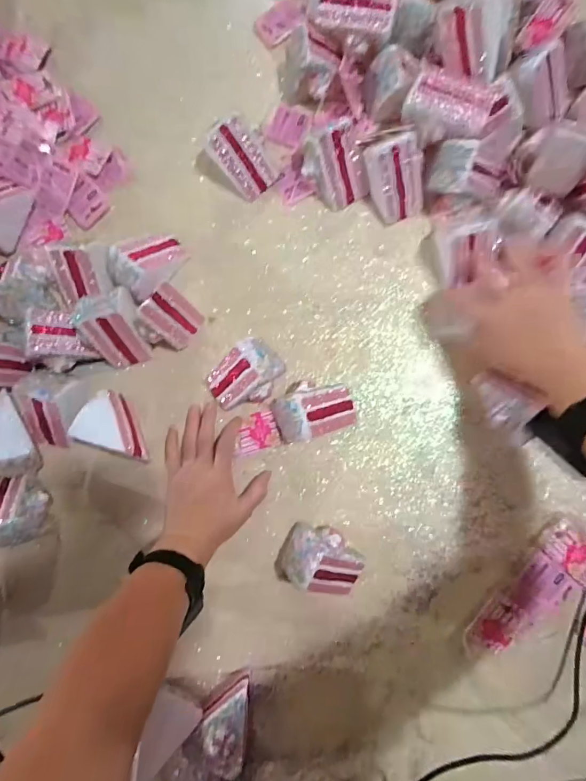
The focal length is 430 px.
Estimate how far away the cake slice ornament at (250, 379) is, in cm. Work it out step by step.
Edges: (272, 349), (220, 407)
Physical span ~ 8.9 cm
Apparent span = sqrt((272 - 220)**2 + (407 - 349)**2) = 78 px
Depth = focal length * physical span / apparent span = 430 * 8.9 / 78 = 49.1 cm
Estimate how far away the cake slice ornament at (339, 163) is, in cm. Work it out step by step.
Edges: (323, 124), (340, 210)
Physical span ~ 10.4 cm
Apparent span = sqrt((340 - 323)**2 + (210 - 124)**2) = 88 px
Depth = focal length * physical span / apparent span = 430 * 10.4 / 88 = 50.8 cm
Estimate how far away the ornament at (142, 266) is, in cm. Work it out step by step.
Edges: (108, 258), (186, 258)
Physical span ~ 9.2 cm
Apparent span = 186 - 108 = 78 px
Depth = focal length * physical span / apparent span = 430 * 9.2 / 78 = 50.7 cm
